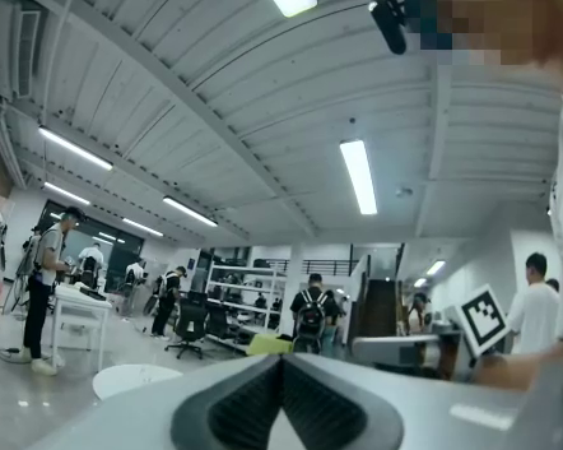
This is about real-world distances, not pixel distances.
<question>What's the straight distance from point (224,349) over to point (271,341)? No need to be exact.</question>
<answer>162 centimeters</answer>
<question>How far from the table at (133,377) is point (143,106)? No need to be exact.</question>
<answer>273 centimeters</answer>
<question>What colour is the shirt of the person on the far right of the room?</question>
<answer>White</answer>
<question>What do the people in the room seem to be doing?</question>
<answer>Several people wearing backpacks seem to be working at separate spots around the room, though their exact task isn't clear.</answer>
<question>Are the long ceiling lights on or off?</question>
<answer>The long ceiling lights are on.</answer>
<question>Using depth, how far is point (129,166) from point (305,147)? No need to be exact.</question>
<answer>295 centimeters</answer>
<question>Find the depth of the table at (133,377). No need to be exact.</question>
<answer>62 centimeters</answer>
